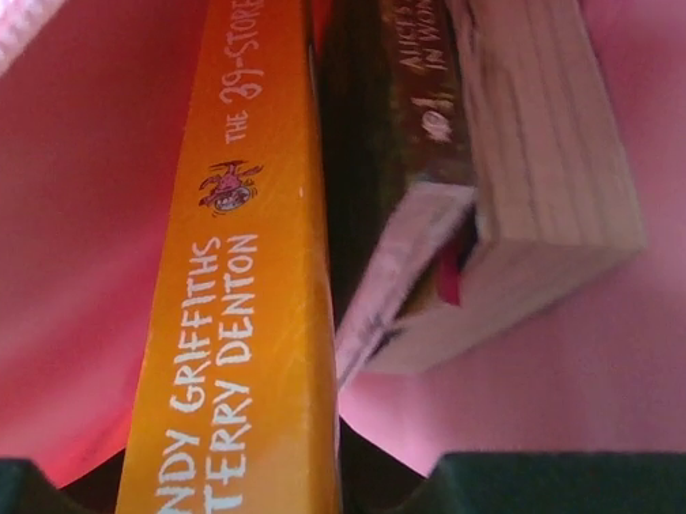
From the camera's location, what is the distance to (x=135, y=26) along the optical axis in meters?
0.12

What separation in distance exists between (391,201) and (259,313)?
0.109 ft

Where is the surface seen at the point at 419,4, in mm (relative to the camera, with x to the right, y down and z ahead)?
(13, -45, 108)

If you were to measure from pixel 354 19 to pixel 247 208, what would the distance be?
0.182ft

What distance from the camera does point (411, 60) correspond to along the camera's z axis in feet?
0.33

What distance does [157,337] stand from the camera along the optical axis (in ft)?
0.22

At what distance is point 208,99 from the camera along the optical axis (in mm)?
94

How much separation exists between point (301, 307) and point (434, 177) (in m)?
0.03

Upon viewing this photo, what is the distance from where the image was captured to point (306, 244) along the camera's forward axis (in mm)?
79

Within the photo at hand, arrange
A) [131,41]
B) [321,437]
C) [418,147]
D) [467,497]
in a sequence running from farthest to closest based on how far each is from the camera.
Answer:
[131,41] > [418,147] > [321,437] > [467,497]

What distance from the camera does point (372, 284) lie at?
0.12m

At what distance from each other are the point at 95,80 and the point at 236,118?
0.04 m

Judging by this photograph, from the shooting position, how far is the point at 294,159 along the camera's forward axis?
0.286ft

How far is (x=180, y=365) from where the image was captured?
0.218 ft

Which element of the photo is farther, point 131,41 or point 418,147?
point 131,41

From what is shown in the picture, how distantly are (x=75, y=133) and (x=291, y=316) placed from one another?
7.8 cm

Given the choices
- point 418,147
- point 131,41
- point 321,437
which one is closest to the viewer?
point 321,437

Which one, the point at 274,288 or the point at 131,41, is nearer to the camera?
the point at 274,288

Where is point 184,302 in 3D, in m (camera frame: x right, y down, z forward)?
(-0.020, 0.006, 0.072)

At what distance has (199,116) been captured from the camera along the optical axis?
92 mm

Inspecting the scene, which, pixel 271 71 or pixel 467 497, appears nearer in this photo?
pixel 467 497

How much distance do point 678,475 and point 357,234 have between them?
77mm

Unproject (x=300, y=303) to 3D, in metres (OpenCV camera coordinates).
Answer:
(-0.005, 0.006, 0.073)
